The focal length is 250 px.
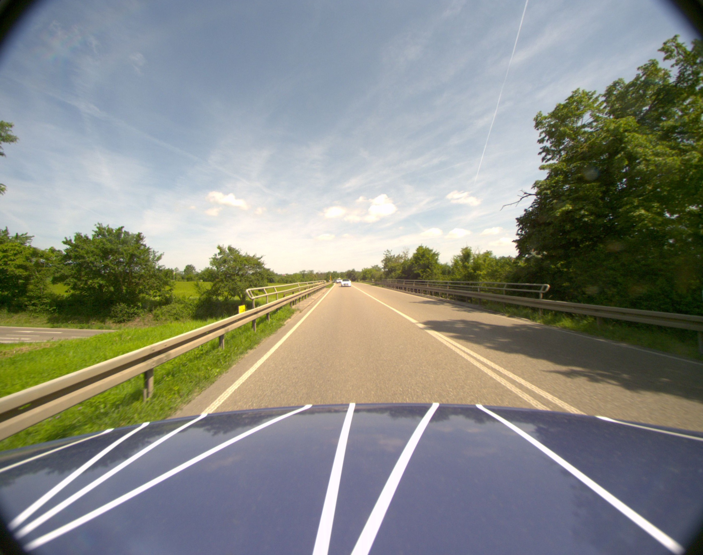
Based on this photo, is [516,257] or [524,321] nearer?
[524,321]

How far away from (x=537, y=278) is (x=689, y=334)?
28.2ft

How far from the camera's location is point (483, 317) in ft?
34.4

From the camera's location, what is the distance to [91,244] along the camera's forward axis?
28.4 metres

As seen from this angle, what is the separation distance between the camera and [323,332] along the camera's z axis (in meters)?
7.72

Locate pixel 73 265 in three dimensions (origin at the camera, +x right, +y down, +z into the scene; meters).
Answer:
(-34.17, -1.84, 30.18)

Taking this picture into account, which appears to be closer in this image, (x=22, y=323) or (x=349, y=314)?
(x=349, y=314)

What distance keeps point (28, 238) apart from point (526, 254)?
185 feet

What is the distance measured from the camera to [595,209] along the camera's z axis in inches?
375

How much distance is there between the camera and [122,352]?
227 inches

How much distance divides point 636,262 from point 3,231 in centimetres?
6309

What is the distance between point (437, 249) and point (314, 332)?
33.3m

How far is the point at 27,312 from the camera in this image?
30.8 metres

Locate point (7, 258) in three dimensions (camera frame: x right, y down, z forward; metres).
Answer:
(-40.15, -2.47, 28.71)

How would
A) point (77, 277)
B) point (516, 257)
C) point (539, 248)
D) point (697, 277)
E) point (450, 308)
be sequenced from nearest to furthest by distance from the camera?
point (697, 277), point (539, 248), point (450, 308), point (516, 257), point (77, 277)

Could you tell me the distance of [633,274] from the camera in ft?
25.0

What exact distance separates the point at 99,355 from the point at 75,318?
122ft

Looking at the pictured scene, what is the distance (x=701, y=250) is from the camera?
642 centimetres

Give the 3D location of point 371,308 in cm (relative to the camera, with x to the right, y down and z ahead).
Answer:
(102, 151, 1331)

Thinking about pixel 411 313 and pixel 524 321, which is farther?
pixel 411 313

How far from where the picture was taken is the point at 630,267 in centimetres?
780

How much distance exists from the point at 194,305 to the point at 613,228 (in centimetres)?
3968

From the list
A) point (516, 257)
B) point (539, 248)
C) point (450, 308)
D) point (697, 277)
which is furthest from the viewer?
point (516, 257)
